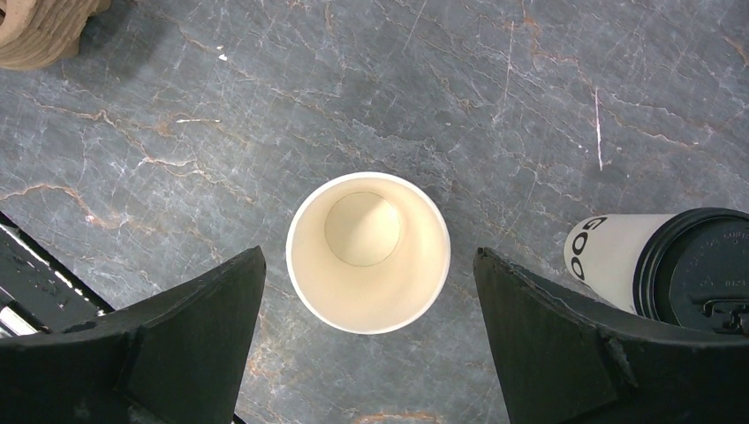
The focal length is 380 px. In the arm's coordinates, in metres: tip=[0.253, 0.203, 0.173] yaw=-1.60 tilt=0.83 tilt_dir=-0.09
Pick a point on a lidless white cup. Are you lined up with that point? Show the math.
Lidless white cup: pixel (367, 240)
Going straight down, the gripper lands at: (356, 222)
Error right in the picture ≈ 0.008 m
Error up in the picture ≈ -0.015 m
Picture right, in the arm's axes = (cos(yaw), sin(yaw)) = (cos(-1.60), sin(-1.60)) = (-0.029, -1.000)
Picture up, in the arm's axes = (-sin(yaw), cos(yaw)) = (1.000, -0.029)
Move = error right × picture right + error up × picture up = 0.008 × (-0.029, -1.000) + (-0.015) × (1.000, -0.029) = (-0.015, -0.008) m
Goal = tip + move = (0.253, 0.203) + (-0.015, -0.008) = (0.238, 0.195) m
Length of the move = √((-0.015)² + (-0.008)²) = 0.017 m
Lined up (within 0.02 m)? 0.017 < 0.02, so yes
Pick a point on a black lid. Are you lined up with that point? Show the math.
Black lid: pixel (692, 265)
Going straight down, the gripper lands at: (356, 222)
Error right in the picture ≈ 0.184 m
Error up in the picture ≈ -0.016 m
Picture right, in the arm's axes = (cos(yaw), sin(yaw)) = (cos(-1.60), sin(-1.60)) = (-0.029, -1.000)
Picture up, in the arm's axes = (-sin(yaw), cos(yaw)) = (1.000, -0.029)
Move = error right × picture right + error up × picture up = 0.184 × (-0.029, -1.000) + (-0.016) × (1.000, -0.029) = (-0.021, -0.184) m
Goal = tip + move = (0.253, 0.203) + (-0.021, -0.184) = (0.232, 0.019) m
Length of the move = √((-0.021)² + (-0.184)²) = 0.185 m
Lined up (within 0.02 m)? 0.185 ≥ 0.02, so no
